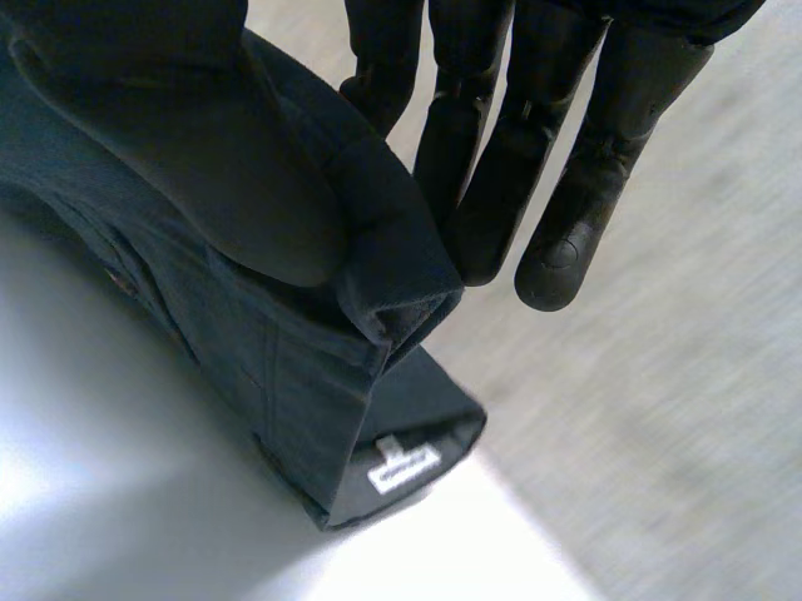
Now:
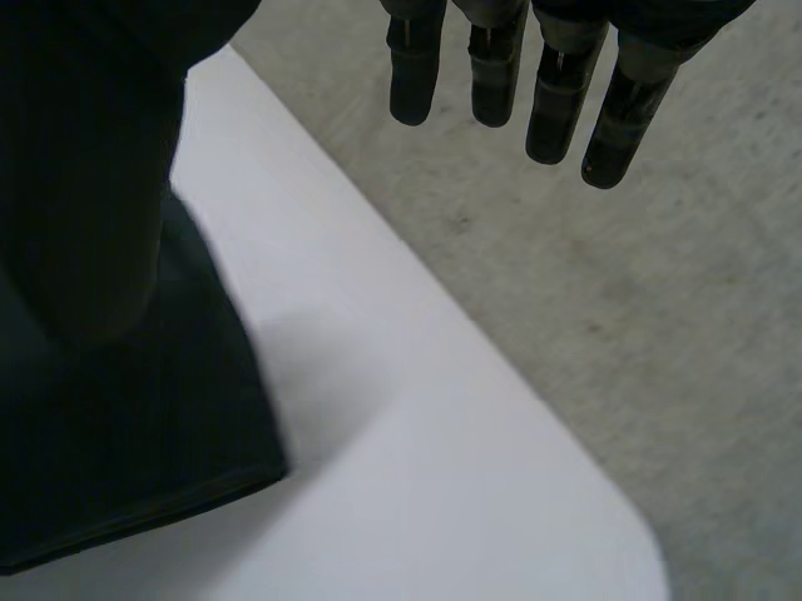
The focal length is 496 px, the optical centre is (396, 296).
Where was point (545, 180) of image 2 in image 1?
[587, 353]
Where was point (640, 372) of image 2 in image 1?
[718, 584]
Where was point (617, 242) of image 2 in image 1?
[672, 423]
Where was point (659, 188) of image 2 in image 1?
[714, 366]
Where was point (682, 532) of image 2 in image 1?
out of view
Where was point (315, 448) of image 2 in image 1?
out of view
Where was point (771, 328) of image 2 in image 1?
out of view
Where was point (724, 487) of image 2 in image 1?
out of view
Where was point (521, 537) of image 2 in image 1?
out of view
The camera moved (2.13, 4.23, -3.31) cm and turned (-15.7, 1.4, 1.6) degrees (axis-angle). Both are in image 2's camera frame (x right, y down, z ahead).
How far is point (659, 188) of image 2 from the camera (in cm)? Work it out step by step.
Same point in image 1: (714, 366)
Lens distortion: small
Corrected for the turn = (714, 366) rotated by (15.7, -1.4, -1.6) degrees = (698, 221)
Parallax in x = 698 − 659 = 39 px
Pixels from centre = 698 − 396 = 302 px
Depth = (focal length × move right − pixels from centre × move ahead) ÷ parallax = (496 × 2.13 − 302 × (-3.31)) ÷ 39 = (1056.48 − (-999.62)) ÷ 39 = 2056.1 ÷ 39 = 52.7 cm
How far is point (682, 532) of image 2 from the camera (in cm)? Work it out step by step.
Same point in image 1: out of view, so can't triangulate
Depth ≈ 58.3 cm
